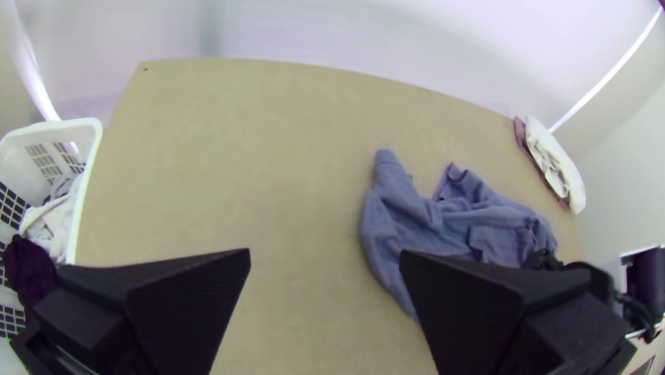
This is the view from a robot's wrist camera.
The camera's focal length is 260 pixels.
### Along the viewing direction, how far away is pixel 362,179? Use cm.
36.0 cm.

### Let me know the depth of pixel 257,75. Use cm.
39.6 cm.

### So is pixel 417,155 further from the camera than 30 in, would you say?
No.

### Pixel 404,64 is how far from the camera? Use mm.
556 mm.

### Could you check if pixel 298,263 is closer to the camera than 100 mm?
No.

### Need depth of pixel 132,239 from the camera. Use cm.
23.1 cm.

